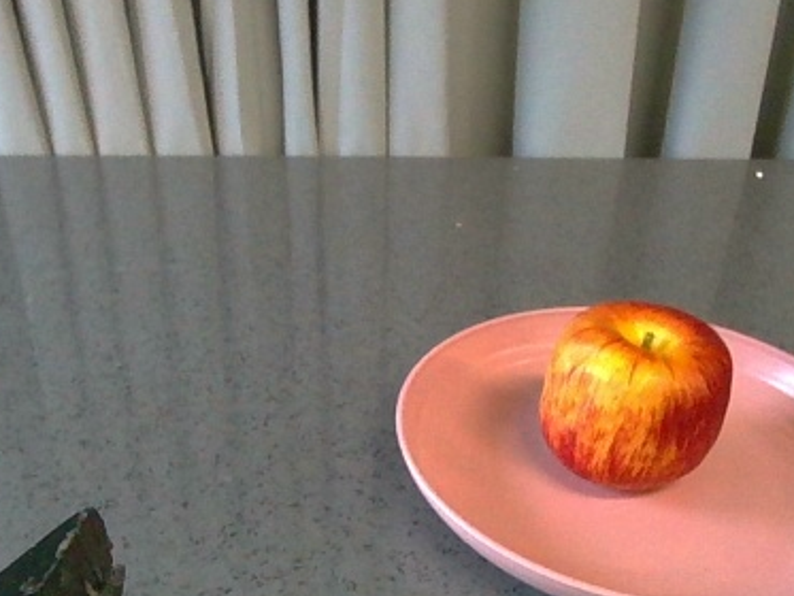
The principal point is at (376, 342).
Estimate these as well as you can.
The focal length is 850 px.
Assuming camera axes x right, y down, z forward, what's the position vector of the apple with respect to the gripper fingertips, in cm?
(8.4, -1.1, 19.9)
